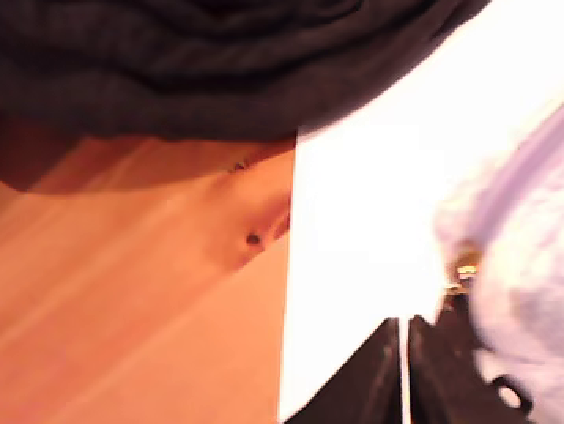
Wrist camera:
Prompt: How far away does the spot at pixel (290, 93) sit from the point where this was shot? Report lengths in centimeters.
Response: 30.8 centimeters.

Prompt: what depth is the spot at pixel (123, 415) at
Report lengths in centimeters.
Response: 27.1 centimeters.

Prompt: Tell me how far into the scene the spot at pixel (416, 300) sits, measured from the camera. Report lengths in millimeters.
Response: 256 millimeters.

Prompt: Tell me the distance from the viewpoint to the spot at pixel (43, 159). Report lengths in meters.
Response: 0.361 meters.

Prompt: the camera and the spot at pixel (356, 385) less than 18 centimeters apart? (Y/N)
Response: Y.

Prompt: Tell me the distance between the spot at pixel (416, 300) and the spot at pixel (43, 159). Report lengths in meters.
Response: 0.201 meters.

